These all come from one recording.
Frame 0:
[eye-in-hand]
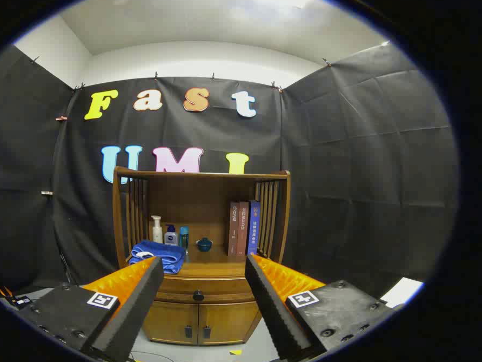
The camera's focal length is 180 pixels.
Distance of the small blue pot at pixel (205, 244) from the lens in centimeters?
70.5 centimetres
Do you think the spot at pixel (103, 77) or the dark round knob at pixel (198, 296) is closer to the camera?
the dark round knob at pixel (198, 296)
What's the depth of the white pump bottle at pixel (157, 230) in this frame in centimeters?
65.3 centimetres
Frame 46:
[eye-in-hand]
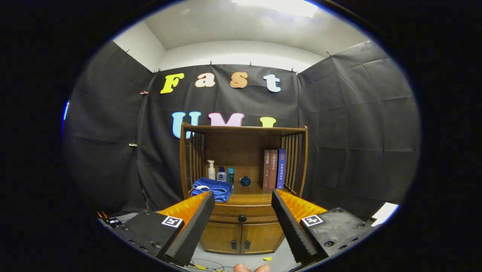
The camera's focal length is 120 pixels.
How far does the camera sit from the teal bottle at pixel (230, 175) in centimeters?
68.4 centimetres
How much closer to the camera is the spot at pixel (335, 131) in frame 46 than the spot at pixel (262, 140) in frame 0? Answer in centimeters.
52.3 centimetres
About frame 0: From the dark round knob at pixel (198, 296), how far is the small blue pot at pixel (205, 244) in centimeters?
28.5 centimetres
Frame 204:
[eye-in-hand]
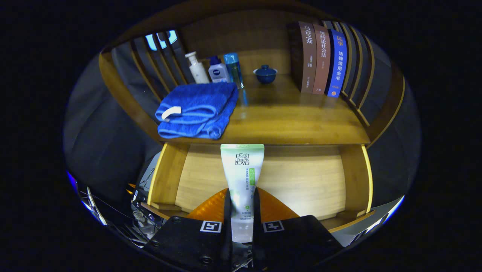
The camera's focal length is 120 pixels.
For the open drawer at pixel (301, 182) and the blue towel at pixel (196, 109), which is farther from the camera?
the open drawer
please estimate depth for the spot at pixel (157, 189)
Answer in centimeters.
23.4 centimetres
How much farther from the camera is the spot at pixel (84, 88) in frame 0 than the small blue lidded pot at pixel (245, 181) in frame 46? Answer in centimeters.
23.8 centimetres
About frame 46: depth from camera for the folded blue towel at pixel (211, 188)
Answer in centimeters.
52.1 centimetres
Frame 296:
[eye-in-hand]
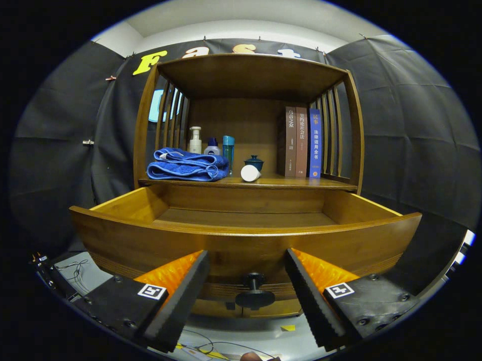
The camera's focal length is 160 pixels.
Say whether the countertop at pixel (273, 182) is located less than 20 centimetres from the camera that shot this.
no
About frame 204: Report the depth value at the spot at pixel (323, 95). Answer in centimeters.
28.2 centimetres
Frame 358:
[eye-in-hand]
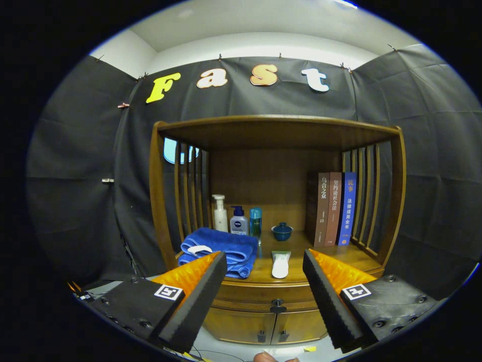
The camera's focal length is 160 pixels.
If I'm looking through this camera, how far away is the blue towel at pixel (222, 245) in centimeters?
37.6 centimetres
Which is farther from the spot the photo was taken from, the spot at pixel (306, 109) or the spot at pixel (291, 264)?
the spot at pixel (306, 109)
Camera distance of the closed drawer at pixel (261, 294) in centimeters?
28.1 centimetres
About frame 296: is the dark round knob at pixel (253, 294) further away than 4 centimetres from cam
yes
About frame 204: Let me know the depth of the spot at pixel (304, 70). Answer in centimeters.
23.4 centimetres
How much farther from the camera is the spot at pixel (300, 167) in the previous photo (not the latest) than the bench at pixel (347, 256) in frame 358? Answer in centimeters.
16.7 centimetres
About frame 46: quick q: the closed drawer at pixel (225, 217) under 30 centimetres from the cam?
no
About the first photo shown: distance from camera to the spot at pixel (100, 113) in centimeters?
98.9 centimetres
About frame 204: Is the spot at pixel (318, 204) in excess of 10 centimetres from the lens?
yes
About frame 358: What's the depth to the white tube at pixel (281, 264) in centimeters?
33.3 centimetres
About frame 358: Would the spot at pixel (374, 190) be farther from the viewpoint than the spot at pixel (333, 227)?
no
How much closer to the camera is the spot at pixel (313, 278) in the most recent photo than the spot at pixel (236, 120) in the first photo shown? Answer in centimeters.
122.9 centimetres
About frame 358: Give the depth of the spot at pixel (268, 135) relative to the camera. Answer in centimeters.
40.0 centimetres
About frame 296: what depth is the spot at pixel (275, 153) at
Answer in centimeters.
66.4 centimetres
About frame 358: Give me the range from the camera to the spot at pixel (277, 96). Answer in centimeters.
97.3 centimetres
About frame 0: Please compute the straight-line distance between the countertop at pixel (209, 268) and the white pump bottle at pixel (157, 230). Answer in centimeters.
28.8 centimetres
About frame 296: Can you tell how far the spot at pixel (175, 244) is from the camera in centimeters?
13.4 centimetres
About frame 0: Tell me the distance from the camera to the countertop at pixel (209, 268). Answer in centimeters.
55.7 centimetres
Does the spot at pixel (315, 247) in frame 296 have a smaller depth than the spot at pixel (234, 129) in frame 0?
yes
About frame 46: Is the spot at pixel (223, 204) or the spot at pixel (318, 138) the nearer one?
the spot at pixel (223, 204)
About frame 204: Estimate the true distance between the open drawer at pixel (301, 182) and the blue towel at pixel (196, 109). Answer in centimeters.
31.6 centimetres
